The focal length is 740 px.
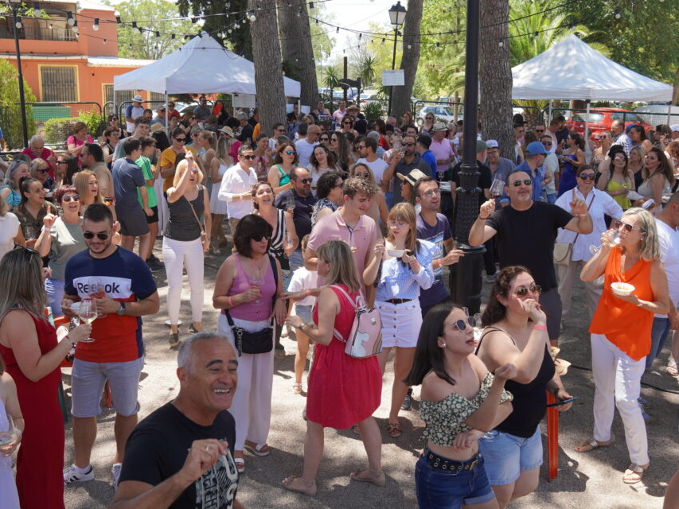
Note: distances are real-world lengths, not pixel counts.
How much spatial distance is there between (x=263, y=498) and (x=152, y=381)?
6.80 feet

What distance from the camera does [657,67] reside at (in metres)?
30.5

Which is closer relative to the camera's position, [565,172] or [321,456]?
[321,456]

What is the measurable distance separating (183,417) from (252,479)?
2319 millimetres

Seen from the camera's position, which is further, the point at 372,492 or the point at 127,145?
the point at 127,145

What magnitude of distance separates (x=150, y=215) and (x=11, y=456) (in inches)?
222

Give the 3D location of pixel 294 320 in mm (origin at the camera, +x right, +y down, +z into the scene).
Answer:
(-269, 390, 4424)

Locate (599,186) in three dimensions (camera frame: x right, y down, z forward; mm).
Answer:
(3111, -816, 8908)

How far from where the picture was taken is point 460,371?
3360 mm

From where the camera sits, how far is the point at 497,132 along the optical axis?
12911 millimetres

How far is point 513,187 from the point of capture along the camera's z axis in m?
5.57

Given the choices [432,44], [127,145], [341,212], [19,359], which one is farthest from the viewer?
[432,44]

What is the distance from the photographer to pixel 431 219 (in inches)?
232

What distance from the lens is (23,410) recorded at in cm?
369

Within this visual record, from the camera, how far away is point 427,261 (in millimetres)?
5394

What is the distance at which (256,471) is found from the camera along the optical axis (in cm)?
487

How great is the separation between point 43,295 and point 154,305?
2.51 feet

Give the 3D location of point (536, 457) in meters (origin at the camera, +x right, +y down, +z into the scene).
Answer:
(1.00, 1.03, 3.75)

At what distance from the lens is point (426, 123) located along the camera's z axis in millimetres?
16409

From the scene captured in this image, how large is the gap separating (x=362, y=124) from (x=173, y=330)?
9166mm

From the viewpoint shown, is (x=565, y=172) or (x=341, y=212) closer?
(x=341, y=212)

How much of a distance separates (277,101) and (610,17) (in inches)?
748

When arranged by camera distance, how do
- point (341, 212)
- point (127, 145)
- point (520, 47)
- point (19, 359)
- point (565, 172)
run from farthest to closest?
1. point (520, 47)
2. point (565, 172)
3. point (127, 145)
4. point (341, 212)
5. point (19, 359)
